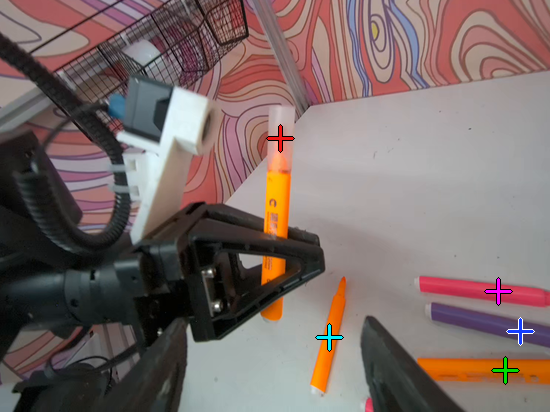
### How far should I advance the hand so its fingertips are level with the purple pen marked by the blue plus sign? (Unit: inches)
2.7 in

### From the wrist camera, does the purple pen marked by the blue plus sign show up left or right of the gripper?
right

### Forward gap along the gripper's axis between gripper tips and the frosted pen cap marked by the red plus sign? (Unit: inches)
3.2 in

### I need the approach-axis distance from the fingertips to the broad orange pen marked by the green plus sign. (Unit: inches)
2.0 in

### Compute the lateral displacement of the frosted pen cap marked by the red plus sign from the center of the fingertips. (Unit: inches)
right: 0.3 in

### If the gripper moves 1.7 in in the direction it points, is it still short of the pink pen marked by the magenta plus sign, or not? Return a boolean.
true

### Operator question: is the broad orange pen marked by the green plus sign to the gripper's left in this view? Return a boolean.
false

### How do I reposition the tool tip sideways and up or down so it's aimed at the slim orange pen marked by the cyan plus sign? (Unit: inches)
right: 2.7 in; down: 6.8 in

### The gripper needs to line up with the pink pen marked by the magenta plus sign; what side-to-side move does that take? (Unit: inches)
right: 8.4 in

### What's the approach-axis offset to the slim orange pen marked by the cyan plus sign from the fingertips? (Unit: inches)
4.5 in

